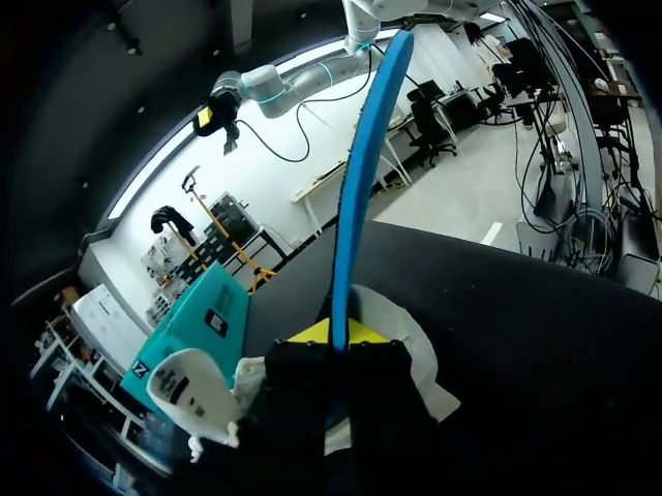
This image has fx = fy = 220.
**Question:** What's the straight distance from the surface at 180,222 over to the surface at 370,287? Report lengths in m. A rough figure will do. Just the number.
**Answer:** 2.6

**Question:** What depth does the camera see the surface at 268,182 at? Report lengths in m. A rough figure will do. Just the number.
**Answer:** 2.9

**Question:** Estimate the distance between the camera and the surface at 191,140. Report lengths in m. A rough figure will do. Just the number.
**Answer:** 2.4

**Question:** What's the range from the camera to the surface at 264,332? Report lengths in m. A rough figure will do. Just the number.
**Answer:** 0.4

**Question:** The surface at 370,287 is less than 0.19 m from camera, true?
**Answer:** nope

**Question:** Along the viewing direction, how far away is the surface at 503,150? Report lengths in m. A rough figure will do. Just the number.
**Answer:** 1.9

